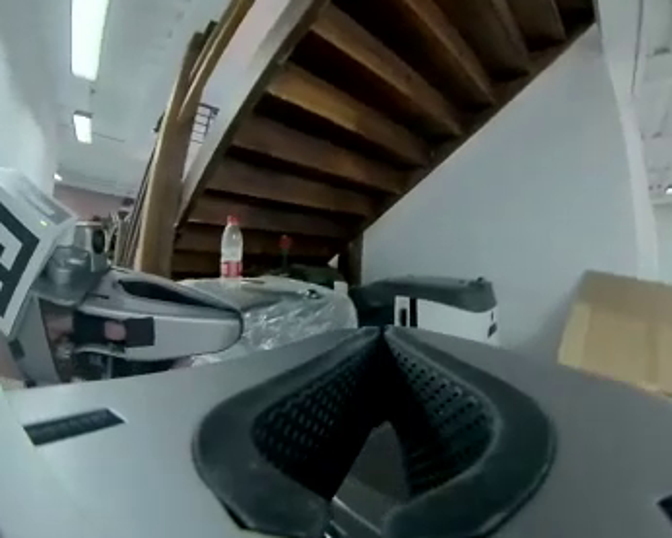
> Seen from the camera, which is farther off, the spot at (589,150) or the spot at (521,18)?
The spot at (589,150)
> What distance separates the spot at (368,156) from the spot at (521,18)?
43.6 inches
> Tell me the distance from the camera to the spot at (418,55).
37.9 inches
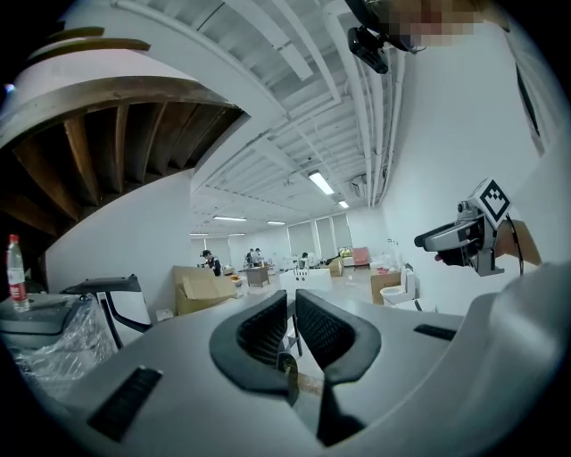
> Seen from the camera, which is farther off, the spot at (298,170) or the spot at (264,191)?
The spot at (264,191)
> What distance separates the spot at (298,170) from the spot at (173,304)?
101.3 inches
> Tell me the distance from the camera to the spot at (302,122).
52.1 inches
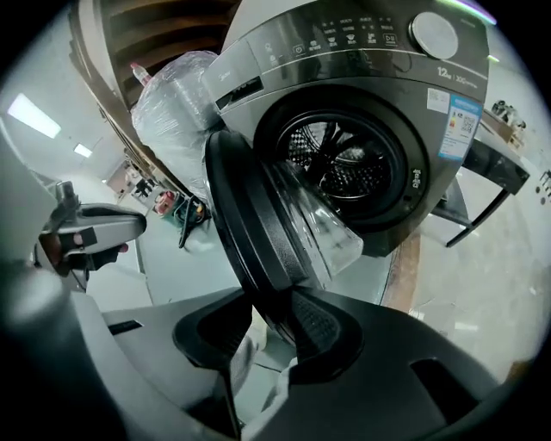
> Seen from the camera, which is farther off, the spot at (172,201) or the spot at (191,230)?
The spot at (191,230)
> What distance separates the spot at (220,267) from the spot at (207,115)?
38.7 inches
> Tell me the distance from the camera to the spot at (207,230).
46.0 inches
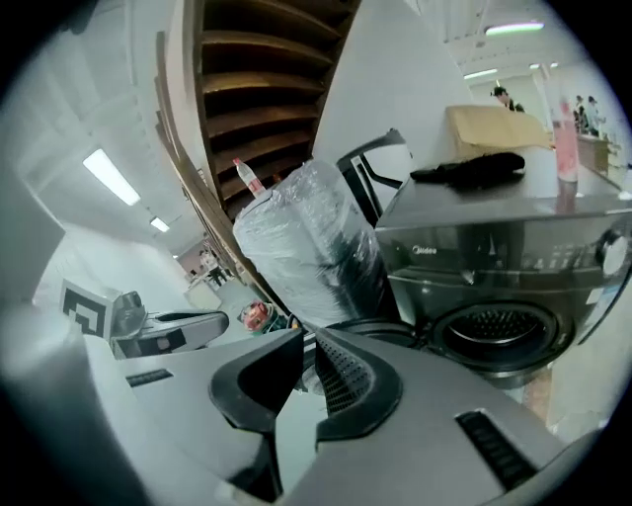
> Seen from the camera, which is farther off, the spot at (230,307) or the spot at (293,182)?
The spot at (230,307)
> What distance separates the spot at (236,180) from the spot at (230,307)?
98.3 inches
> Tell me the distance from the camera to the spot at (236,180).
45.0 inches
